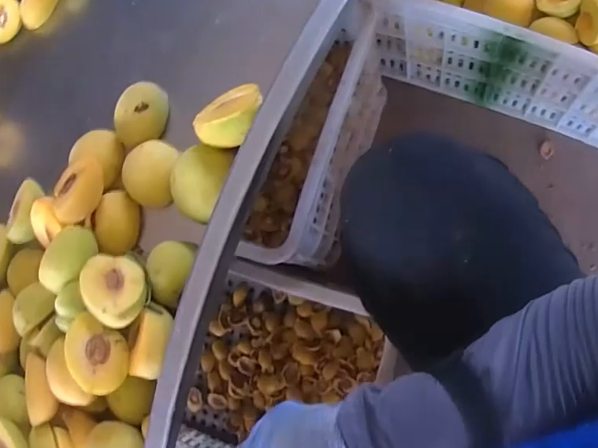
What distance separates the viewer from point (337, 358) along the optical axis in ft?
2.505

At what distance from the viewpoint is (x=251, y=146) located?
398 mm

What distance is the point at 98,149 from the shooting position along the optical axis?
460 millimetres

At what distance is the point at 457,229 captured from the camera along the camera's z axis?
11.61 inches

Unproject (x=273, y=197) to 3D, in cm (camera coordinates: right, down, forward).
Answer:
(-3.8, -3.7, 71.5)

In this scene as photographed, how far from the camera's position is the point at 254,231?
72.6 centimetres

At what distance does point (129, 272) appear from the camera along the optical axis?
16.50 inches

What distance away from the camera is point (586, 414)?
9.40 inches

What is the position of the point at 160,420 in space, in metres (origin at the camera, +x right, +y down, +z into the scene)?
(-0.133, 0.162, 0.386)

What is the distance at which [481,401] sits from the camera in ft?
0.842

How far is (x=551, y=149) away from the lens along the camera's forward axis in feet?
2.434
